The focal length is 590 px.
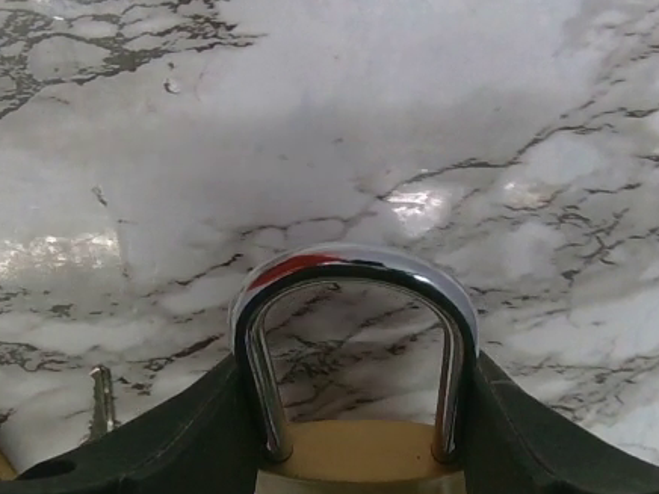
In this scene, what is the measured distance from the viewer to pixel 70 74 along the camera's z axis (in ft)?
0.42

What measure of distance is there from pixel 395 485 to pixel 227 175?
0.09m

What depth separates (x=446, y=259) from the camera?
0.516 feet

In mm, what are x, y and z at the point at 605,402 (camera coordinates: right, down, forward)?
(93, 52, 188)

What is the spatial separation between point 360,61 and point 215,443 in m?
0.09

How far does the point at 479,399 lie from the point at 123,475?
0.191 feet

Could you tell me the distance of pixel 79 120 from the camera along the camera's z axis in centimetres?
13.1

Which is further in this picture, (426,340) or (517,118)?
(426,340)

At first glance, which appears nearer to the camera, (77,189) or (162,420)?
(162,420)

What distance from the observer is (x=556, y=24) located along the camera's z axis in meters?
0.14

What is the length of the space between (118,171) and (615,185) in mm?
126

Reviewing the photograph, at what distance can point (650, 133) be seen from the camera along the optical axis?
15.1 cm

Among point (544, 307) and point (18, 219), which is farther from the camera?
point (544, 307)

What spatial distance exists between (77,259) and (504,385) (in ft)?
0.33

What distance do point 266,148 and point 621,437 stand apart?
0.520 feet

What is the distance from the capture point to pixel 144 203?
140 mm

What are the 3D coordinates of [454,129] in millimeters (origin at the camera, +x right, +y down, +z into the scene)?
(31, -29, 143)

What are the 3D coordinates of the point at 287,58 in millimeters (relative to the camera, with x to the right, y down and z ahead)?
(-9, -41, 132)

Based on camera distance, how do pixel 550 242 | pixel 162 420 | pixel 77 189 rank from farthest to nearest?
pixel 550 242, pixel 77 189, pixel 162 420

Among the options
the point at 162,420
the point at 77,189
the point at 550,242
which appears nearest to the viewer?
the point at 162,420

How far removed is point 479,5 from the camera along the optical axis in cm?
13.3

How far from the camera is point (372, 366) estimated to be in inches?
6.60

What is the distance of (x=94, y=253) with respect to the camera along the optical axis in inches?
5.63
